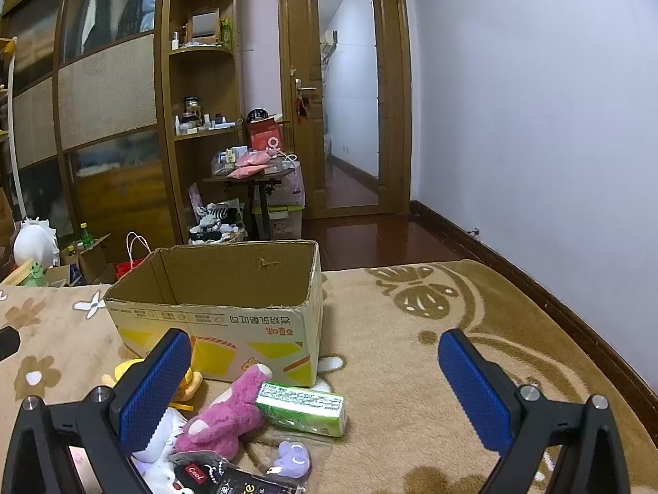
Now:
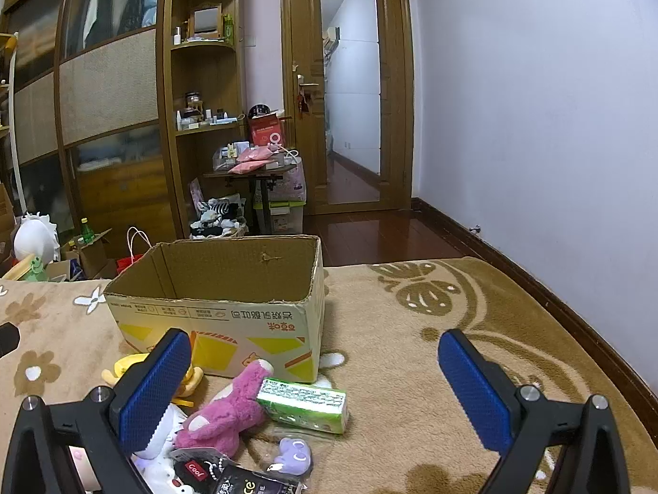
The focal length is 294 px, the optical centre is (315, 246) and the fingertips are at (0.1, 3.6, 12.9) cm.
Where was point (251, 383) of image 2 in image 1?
[250, 387]
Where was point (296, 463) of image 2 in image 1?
[294, 466]
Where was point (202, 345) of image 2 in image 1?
[201, 349]
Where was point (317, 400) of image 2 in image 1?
[315, 404]
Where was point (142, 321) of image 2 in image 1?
[141, 326]
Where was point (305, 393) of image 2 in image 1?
[303, 397]
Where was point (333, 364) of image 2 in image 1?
[332, 368]
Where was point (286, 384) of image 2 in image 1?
[285, 387]
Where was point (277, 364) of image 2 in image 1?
[276, 368]
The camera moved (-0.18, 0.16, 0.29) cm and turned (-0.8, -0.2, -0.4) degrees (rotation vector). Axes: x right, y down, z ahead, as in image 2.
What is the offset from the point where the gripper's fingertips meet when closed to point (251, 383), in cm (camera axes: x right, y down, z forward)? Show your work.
In image 1: (250, 387)
Lens distortion: too large to triangulate
Estimated depth ~ 23.4 cm
Right of the camera ~ -5.6 cm
Down from the camera ~ 12.0 cm
From the fingertips = (right, down, depth) - fingertips = (-5.6, 12.0, 23.4) - (0.1, 3.6, 12.9) = (-5.7, 8.4, 10.5) cm
Would closing now pinch that exact spot? no
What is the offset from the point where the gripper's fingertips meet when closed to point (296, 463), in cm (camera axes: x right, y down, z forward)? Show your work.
In image 1: (294, 466)
Lens distortion: too large to triangulate
Estimated depth ~ 18.9 cm
Right of the camera ~ -1.6 cm
Down from the camera ~ 17.4 cm
From the fingertips = (right, down, depth) - fingertips = (-1.6, 17.4, 18.9) - (0.1, 3.6, 12.9) = (-1.7, 13.8, 6.0) cm
Would closing now pinch that exact spot? no
